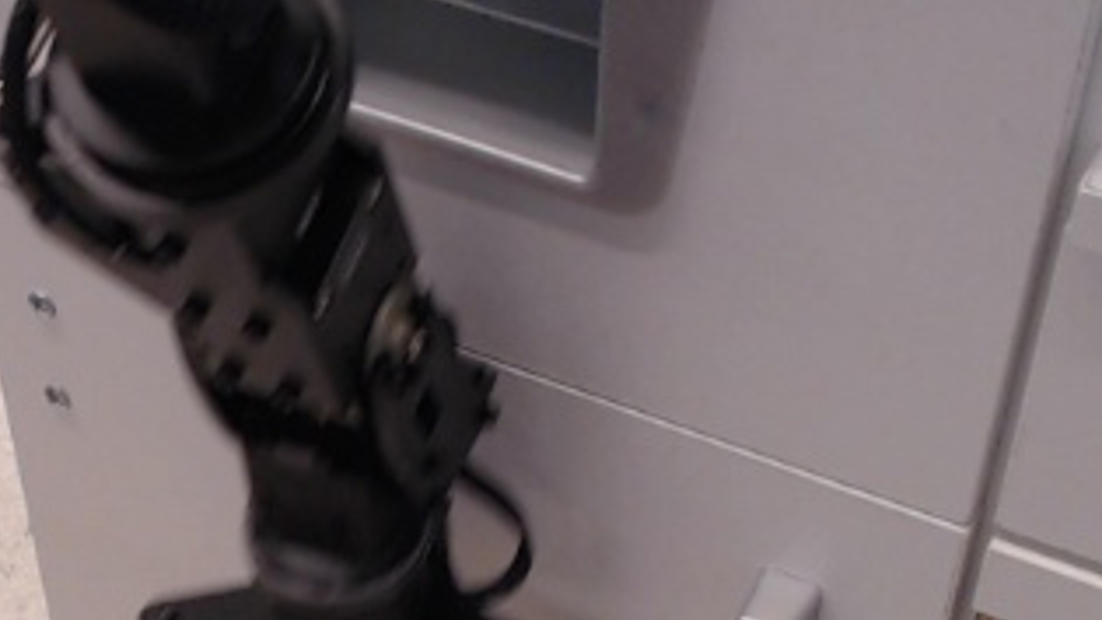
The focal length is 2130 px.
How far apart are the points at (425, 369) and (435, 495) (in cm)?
3.8
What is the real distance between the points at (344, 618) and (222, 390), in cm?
6.3
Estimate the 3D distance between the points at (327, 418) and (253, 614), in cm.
8.3
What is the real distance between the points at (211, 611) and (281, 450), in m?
0.085
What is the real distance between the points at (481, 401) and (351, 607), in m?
0.050
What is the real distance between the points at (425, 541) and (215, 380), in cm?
6.0
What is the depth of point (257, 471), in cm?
42.6
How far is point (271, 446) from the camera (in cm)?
41.9
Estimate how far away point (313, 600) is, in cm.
43.7
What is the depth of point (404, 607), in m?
0.456
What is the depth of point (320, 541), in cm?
43.5
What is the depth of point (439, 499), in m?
0.432
